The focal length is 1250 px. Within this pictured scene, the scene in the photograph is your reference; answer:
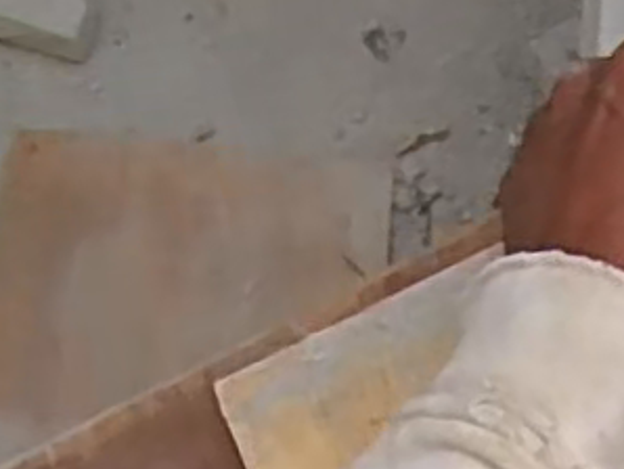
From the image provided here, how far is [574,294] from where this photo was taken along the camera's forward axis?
13.18 inches

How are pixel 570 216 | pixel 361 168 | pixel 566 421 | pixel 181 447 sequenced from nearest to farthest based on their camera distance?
pixel 566 421, pixel 570 216, pixel 181 447, pixel 361 168

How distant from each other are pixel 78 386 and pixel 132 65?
1.355 ft

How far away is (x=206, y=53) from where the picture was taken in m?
1.489

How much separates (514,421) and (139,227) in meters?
1.087

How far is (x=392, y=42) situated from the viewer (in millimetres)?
1505

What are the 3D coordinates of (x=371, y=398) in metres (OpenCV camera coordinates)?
(0.021, 0.058, 0.451)

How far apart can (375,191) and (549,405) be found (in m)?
1.160

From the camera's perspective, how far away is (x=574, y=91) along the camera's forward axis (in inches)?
14.58

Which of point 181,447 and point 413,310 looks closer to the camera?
point 413,310

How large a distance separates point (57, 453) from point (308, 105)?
3.225 ft

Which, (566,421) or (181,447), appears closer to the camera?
(566,421)

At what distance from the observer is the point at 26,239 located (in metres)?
1.343

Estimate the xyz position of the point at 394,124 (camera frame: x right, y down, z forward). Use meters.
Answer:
(0.098, -0.130, 1.487)

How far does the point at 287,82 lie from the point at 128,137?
0.203 meters

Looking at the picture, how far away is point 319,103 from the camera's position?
148.4 centimetres

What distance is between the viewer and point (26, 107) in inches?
58.81

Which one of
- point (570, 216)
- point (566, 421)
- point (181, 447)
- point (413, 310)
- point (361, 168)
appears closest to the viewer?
point (566, 421)

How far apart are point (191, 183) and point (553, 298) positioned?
1103 millimetres

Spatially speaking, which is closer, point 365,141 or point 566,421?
point 566,421

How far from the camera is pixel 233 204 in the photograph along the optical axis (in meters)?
1.429

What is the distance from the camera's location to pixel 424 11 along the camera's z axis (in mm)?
1513

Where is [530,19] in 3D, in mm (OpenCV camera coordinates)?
(262, -257, 1505)
